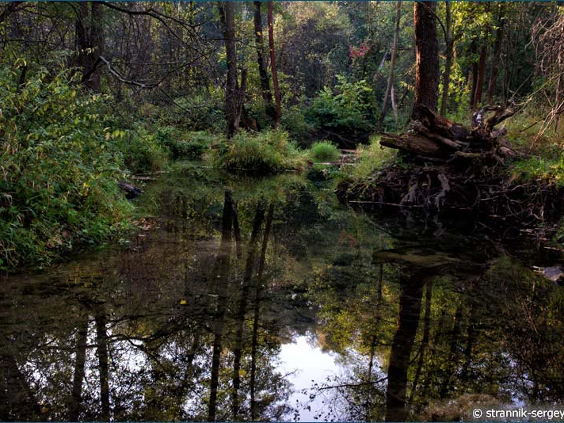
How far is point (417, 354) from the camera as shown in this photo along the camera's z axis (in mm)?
3595

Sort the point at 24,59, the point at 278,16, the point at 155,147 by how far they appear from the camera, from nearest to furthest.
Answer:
the point at 24,59 < the point at 155,147 < the point at 278,16

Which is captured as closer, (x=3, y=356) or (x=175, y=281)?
(x=3, y=356)

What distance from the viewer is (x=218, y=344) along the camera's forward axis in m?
3.67

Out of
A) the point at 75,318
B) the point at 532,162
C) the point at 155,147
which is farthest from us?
the point at 155,147

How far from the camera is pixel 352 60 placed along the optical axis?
31013 millimetres

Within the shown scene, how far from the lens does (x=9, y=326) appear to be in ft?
12.2

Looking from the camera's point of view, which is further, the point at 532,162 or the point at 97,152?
the point at 532,162

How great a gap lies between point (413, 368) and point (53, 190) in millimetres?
4076

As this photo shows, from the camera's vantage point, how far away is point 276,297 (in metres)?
4.79

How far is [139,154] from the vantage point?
14.2 m

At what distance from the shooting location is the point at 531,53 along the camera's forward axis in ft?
67.7

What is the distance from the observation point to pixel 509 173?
8.98m

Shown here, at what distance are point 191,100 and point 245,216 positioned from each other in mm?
2444

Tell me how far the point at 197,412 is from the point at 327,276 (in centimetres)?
293

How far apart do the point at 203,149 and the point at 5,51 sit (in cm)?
1299

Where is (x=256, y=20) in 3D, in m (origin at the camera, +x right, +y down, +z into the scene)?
(-1.10, -8.13, 22.01)

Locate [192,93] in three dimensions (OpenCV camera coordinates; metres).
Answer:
(-1.32, -1.74, 7.63)

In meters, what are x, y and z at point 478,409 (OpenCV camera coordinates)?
(1.11, 1.12, 2.95)

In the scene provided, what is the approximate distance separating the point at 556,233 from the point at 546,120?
2.05 metres

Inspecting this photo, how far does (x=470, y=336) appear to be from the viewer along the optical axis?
12.9 feet

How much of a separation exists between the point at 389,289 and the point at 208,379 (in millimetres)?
2417

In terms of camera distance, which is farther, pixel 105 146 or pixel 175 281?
pixel 105 146
